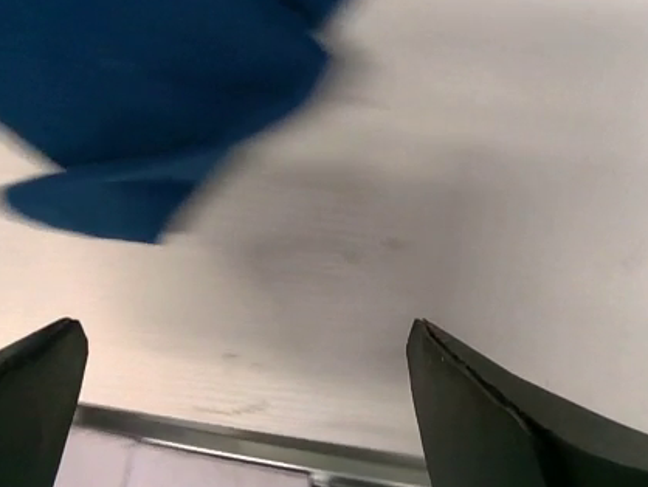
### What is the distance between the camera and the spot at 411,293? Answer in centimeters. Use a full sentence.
The depth of the spot at 411,293 is 23.0 cm.

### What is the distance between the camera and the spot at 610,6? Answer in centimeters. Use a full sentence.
The depth of the spot at 610,6 is 17.6 cm.

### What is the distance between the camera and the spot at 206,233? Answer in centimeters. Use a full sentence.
The depth of the spot at 206,233 is 22.9 cm.

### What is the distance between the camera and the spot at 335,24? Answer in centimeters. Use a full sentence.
The depth of the spot at 335,24 is 18.7 cm.

